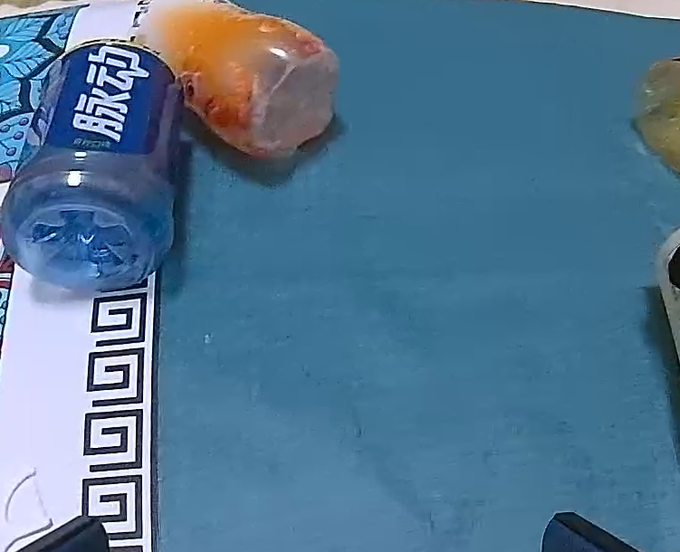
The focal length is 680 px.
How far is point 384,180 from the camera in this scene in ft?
0.973

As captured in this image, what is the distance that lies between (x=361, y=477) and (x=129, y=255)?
0.376 feet

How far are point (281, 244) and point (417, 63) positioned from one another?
0.459ft

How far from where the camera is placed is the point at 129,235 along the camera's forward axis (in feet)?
0.756

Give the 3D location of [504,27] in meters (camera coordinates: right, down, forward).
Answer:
(0.097, -0.149, 0.374)

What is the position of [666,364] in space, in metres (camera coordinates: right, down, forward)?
(0.135, 0.033, 0.255)

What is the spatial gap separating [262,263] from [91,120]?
8.8 centimetres

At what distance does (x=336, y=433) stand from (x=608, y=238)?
0.154 meters

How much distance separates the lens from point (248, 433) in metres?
0.228

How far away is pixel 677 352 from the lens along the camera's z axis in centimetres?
25.8

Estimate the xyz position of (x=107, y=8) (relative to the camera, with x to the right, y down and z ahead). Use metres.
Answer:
(-0.136, -0.164, 0.366)

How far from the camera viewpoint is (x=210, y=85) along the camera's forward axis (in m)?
0.266

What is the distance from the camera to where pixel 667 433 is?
0.237m

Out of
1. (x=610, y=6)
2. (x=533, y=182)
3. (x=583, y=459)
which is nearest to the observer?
(x=583, y=459)

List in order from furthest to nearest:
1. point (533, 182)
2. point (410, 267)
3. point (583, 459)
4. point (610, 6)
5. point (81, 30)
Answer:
point (610, 6), point (81, 30), point (533, 182), point (410, 267), point (583, 459)

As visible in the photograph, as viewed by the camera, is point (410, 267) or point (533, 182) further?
point (533, 182)

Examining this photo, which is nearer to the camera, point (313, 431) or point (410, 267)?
point (313, 431)

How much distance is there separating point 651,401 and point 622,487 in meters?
0.040

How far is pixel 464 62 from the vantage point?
1.148 ft

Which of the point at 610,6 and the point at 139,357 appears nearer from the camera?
the point at 139,357

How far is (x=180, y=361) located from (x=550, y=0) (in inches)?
26.45

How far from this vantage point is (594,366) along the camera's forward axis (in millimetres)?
252

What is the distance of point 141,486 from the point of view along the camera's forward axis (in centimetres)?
21.4
